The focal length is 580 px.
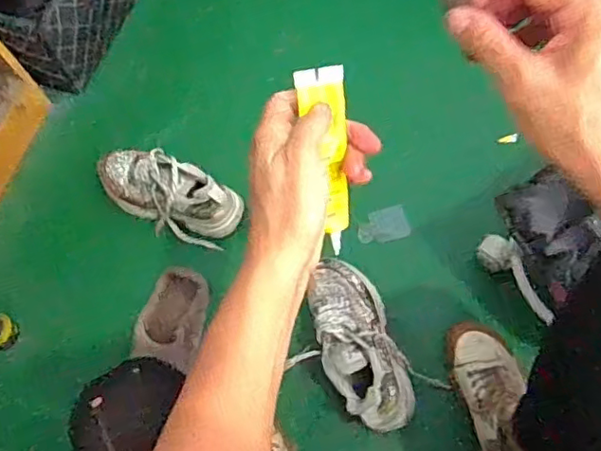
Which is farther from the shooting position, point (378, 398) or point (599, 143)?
point (378, 398)

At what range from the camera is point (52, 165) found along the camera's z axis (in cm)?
118.7

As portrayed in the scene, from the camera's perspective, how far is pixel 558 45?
295 mm

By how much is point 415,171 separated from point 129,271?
2.301 ft

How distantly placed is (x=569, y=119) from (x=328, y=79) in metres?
0.162

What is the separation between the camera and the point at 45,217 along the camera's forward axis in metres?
1.209

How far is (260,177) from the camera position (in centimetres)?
36.4

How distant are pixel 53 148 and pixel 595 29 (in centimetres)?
108.9

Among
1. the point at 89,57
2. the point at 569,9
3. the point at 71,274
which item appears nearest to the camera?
the point at 569,9

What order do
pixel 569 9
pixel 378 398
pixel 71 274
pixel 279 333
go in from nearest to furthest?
pixel 569 9 → pixel 279 333 → pixel 378 398 → pixel 71 274

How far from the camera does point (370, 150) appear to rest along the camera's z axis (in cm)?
41.0

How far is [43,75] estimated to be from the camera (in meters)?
1.098

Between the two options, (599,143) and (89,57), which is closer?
(599,143)

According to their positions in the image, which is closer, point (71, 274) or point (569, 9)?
point (569, 9)

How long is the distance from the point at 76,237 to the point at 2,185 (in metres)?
0.192

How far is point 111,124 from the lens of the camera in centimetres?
119.5

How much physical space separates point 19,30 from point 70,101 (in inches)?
6.51

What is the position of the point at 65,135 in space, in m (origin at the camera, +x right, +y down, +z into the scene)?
(-0.470, -0.181, 1.169)

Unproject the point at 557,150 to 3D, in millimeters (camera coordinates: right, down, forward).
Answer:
(133, -39, 303)

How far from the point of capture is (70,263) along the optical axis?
124.8 cm

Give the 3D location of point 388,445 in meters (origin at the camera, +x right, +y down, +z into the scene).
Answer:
(0.124, 0.313, 0.829)

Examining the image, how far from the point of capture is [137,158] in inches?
40.20

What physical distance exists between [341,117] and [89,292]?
1020 millimetres
